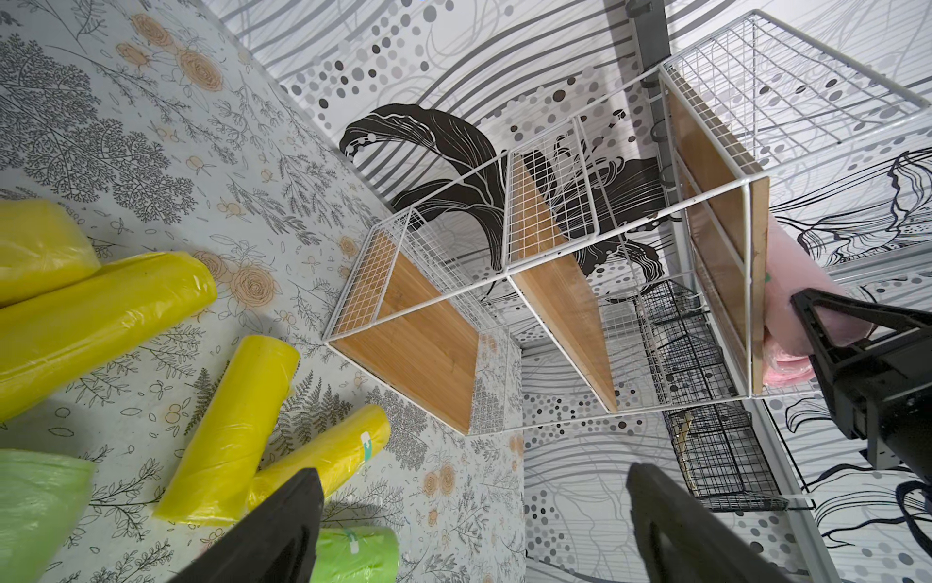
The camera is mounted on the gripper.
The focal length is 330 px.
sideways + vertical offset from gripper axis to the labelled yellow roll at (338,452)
12.7 cm left, 18.0 cm down

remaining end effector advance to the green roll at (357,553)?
10.7 cm

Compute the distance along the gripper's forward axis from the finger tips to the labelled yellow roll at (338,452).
15.2 cm

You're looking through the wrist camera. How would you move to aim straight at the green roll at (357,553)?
10.6 cm left, 25.1 cm down

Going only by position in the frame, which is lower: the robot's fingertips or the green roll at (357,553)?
the green roll at (357,553)

